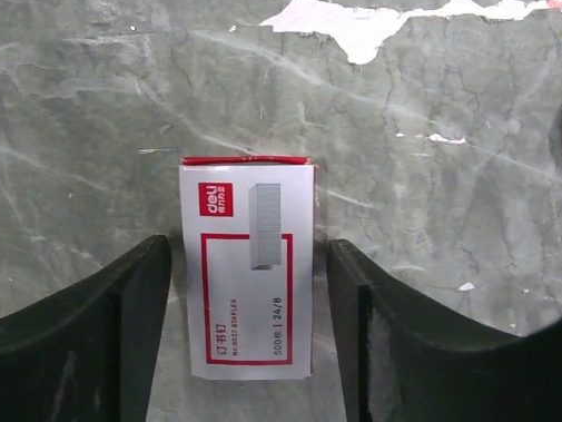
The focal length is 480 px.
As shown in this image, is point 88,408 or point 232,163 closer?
point 88,408

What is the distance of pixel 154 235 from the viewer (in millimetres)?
143

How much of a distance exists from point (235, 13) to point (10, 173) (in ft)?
0.28

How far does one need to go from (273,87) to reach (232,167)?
2.7cm

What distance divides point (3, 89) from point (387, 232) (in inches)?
4.96

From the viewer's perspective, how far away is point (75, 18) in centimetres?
13.6

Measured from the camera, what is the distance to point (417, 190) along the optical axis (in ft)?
0.48

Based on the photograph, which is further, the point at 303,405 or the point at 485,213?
the point at 303,405

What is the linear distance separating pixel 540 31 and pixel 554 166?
0.04 m

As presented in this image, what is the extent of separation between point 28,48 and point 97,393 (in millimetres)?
104

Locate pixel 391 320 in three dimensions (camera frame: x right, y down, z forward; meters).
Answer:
(0.018, 0.018, 0.082)

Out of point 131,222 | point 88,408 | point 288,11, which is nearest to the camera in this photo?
point 88,408

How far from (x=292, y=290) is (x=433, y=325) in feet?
0.23

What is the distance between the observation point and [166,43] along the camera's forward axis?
0.450 ft

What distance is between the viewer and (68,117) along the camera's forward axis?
14.5 centimetres

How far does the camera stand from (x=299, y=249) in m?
0.14

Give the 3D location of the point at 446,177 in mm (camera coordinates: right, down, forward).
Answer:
(50, -10, 146)

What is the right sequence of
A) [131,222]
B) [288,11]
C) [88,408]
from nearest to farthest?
[88,408], [288,11], [131,222]

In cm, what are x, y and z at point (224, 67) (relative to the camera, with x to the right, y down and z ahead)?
(-1.7, -4.2, 13.9)

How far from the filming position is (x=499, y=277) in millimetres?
156

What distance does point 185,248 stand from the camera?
0.469 feet

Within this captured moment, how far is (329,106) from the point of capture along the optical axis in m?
0.14

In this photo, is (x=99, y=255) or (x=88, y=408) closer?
(x=88, y=408)
